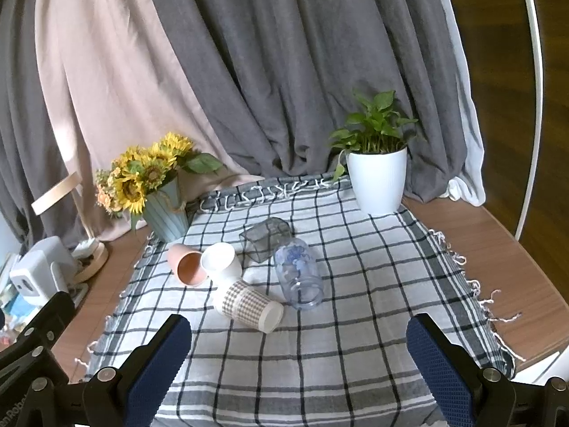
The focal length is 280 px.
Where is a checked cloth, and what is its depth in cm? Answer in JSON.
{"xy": [334, 374], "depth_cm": 32.7}
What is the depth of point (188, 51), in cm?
53.4
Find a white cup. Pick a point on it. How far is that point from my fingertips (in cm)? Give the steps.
Where the fingertips would meet: pixel (300, 314), depth ≈ 12.9 cm
White cup: pixel (221, 263), depth ≈ 47.4 cm
Ahead = object depth − fingertip depth = 47.4 − 12.9 = 34.5 cm
Right of the fingertips ≈ -13.8 cm
Down from the fingertips ≈ 0.8 cm
Distance = √(ahead² + right² + down²) = √(34.5² + (-13.8)² + 0.8²) = 37.2 cm
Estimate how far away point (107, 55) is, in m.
0.487
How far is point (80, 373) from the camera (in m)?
0.363
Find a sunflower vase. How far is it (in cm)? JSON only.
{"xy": [164, 212], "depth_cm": 63.6}
